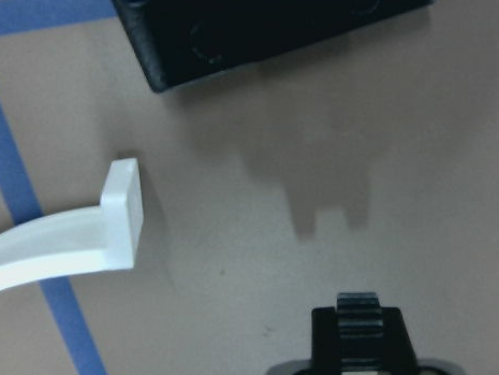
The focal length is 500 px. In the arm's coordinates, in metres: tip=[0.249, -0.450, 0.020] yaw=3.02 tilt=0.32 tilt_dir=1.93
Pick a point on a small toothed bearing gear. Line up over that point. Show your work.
Small toothed bearing gear: at (360, 315)
Spot straight below the gripper: (335, 276)
Gap right in the picture: about -0.001 m
Gap up in the picture: about 0.015 m (measured in the arm's xy plane; from this camera angle, the point appears below the landing spot)
Picture right, in the arm's axes = (cos(yaw), sin(yaw)) = (cos(3.02), sin(3.02)) = (-0.993, 0.121)
Picture up, in the arm's axes = (-sin(yaw), cos(yaw)) = (-0.121, -0.993)
Move = gap right * picture right + gap up * picture up = -0.001 * (-0.993, 0.121) + 0.015 * (-0.121, -0.993) = (-0.001, -0.015) m
New position = tip + move = (0.249, -0.450) + (-0.001, -0.015) = (0.248, -0.465) m
Distance to move = sqrt((-0.001)^2 + (-0.015)^2) = 0.015 m
Lined up to begin with (within 0.02 m)? 0.015 < 0.02, so yes
